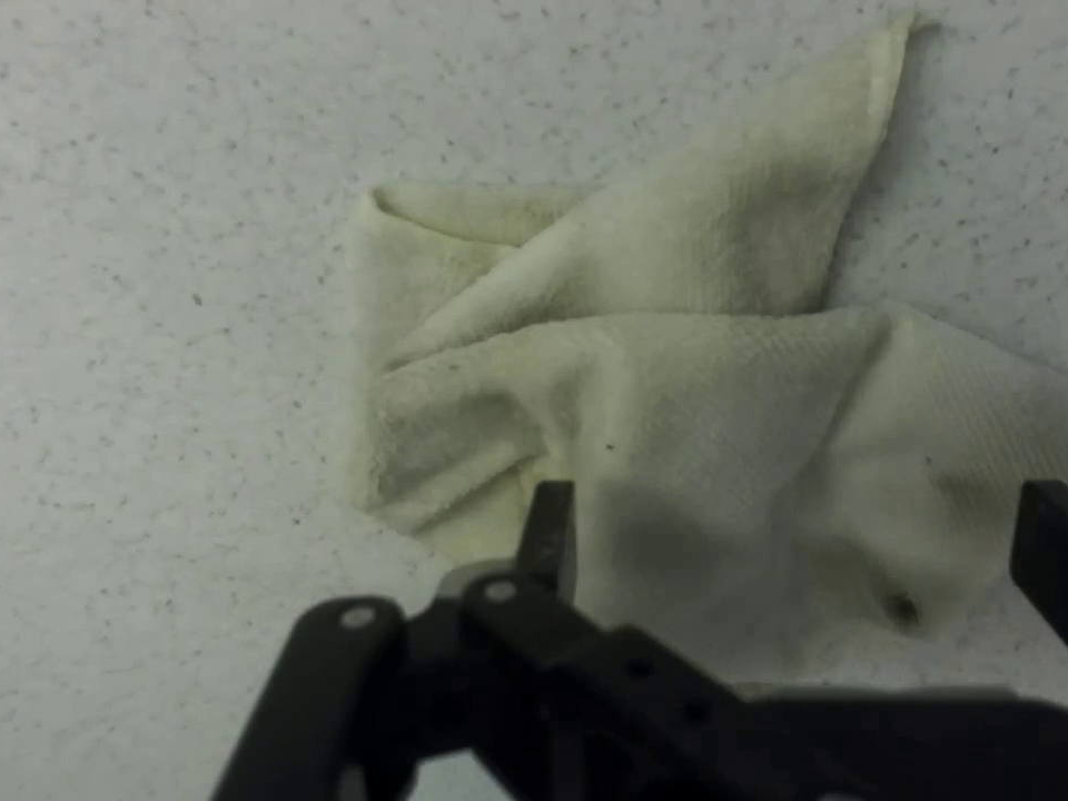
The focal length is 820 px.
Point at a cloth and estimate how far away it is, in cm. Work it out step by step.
Pixel: (794, 443)
Opposite edges: (358, 505), (929, 317)
Apparent span = sqrt((929 - 358)^2 + (505 - 317)^2) = 601 px
Physical span: about 14.9 cm
Depth = focal length * physical span / apparent span = 820 * 14.9 / 601 = 20.3 cm
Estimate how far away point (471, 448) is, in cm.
20.3
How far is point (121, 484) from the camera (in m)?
0.233
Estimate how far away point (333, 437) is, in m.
0.225
